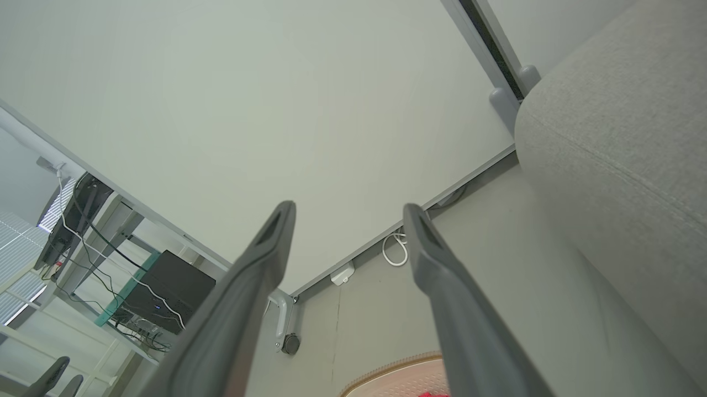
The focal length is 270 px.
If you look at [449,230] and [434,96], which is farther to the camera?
[449,230]

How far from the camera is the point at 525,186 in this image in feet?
2.30

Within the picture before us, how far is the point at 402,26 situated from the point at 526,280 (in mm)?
602

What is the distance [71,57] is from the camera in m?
0.60

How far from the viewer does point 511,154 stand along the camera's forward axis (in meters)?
0.81

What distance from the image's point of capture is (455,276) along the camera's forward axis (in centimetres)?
7.0

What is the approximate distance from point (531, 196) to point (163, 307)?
206.0 cm

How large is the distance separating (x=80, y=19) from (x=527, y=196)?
113.4 cm

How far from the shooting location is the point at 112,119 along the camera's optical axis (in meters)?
0.69

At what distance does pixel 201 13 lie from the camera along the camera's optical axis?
1.851 feet

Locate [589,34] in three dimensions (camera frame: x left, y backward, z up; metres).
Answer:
(-0.542, -0.581, 0.371)

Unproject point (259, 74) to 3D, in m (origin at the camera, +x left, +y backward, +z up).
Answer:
(0.215, -0.631, 0.290)

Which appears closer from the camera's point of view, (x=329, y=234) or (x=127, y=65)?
(x=127, y=65)

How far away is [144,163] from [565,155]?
37.21 inches

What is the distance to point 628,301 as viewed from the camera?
0.983 ft

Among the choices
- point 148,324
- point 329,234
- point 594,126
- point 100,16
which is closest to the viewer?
point 594,126

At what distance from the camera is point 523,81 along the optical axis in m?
0.63

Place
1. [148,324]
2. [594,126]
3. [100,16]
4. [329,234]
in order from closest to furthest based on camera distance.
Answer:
[594,126], [100,16], [329,234], [148,324]

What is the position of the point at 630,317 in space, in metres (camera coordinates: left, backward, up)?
(-0.436, -0.394, -0.189)

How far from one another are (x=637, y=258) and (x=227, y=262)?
3.326 feet

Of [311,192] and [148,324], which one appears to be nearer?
[311,192]

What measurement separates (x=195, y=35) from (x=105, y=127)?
0.37m

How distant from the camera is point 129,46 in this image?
595 mm
